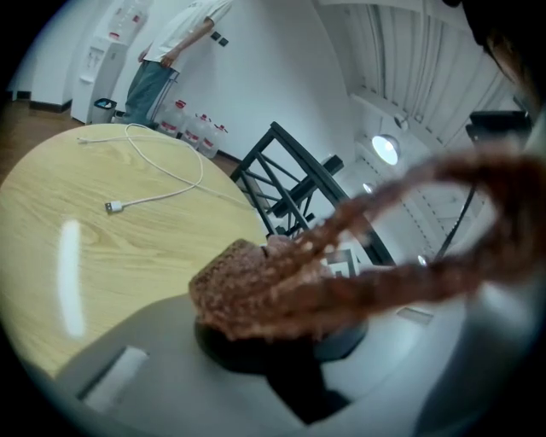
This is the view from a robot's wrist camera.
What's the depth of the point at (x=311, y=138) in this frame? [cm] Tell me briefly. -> 213.0 centimeters, roughly.
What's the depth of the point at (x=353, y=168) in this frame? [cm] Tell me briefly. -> 327.8 centimeters, roughly.
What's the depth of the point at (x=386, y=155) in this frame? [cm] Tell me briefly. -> 119.0 centimeters, roughly.
